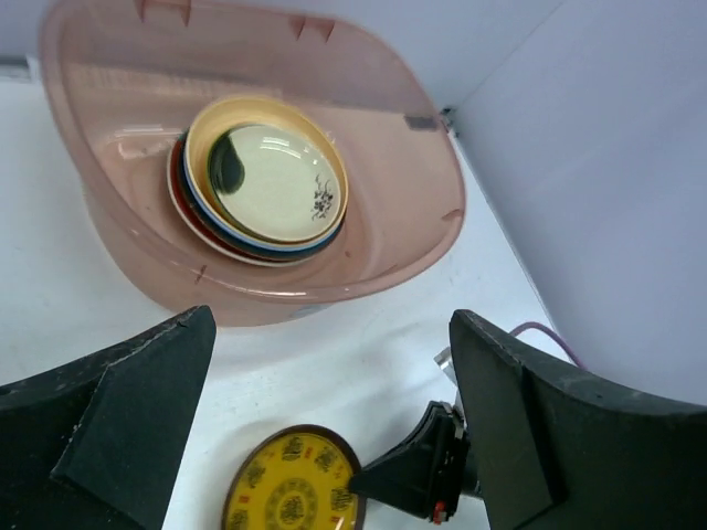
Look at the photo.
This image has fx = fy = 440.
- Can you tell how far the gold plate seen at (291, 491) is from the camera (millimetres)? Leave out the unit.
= 401
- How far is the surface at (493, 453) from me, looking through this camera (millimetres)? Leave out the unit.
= 106
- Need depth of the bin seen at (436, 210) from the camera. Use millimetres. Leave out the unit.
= 508
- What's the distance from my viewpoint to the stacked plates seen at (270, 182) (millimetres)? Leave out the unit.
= 495
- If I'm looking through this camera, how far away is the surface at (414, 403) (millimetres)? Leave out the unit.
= 537
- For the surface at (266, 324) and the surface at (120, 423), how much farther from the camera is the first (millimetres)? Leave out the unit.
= 390
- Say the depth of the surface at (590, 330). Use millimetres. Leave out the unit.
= 743
